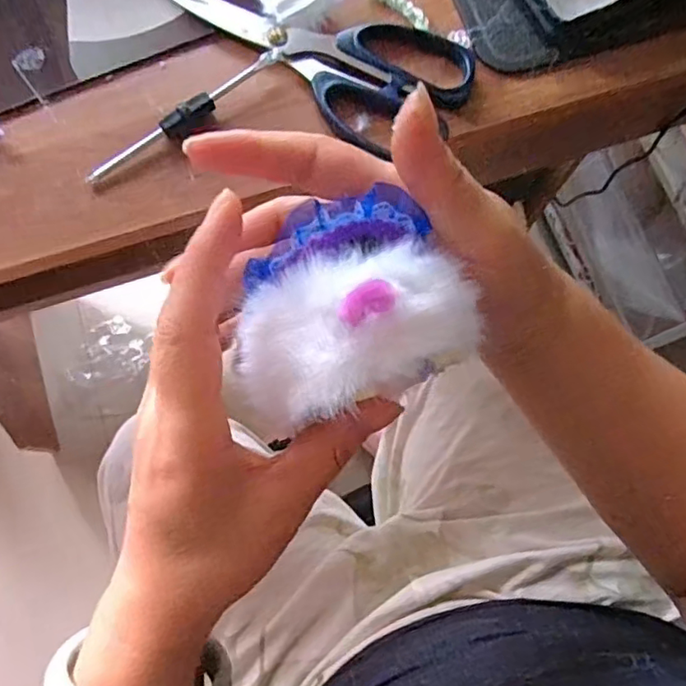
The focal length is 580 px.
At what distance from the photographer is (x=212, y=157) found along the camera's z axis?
0.203 m

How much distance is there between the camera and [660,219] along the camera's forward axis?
0.861 meters

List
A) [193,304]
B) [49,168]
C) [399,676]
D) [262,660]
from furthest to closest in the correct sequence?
[262,660]
[399,676]
[49,168]
[193,304]

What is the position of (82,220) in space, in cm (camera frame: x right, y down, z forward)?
(-13.7, -6.4, 30.7)

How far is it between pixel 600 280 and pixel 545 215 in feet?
0.564

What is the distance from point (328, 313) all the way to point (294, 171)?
6.1 centimetres

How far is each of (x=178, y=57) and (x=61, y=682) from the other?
0.311m

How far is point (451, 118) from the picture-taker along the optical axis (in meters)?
0.331

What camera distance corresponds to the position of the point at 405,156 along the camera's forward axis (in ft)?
0.610

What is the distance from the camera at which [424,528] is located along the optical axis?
47.0 centimetres

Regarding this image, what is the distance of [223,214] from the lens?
0.593 feet

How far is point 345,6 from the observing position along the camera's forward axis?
0.332 m

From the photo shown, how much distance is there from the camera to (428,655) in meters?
0.363

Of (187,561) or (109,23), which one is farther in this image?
(109,23)

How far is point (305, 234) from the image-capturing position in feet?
0.638

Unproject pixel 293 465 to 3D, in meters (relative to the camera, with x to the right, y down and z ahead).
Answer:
(-0.018, 0.044, 0.207)

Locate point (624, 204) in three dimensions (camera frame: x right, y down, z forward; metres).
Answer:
(0.403, -0.198, 0.833)

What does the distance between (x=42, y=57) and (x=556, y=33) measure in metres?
0.284

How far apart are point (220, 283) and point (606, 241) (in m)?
0.845

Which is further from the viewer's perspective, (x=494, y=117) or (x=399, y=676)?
(x=399, y=676)

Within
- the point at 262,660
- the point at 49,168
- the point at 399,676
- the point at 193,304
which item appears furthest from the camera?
the point at 262,660

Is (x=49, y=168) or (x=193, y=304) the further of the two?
(x=49, y=168)

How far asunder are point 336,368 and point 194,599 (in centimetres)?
9.7
